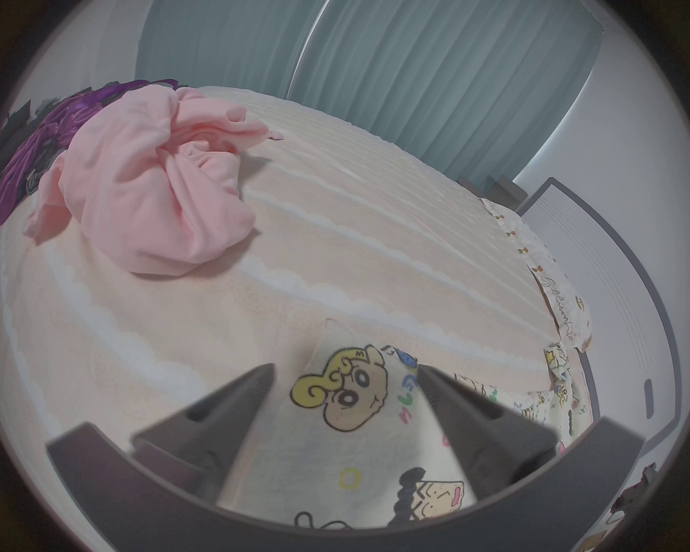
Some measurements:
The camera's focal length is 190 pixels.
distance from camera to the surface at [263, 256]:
0.120 m.
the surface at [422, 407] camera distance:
0.093 m.
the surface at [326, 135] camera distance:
0.399 m.
